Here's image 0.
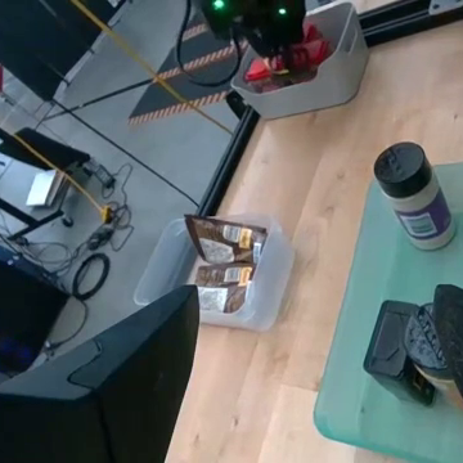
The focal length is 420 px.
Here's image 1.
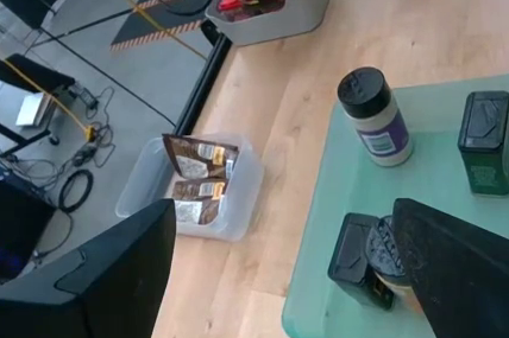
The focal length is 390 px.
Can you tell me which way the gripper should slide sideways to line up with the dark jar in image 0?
Right.

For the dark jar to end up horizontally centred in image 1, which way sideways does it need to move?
Left.

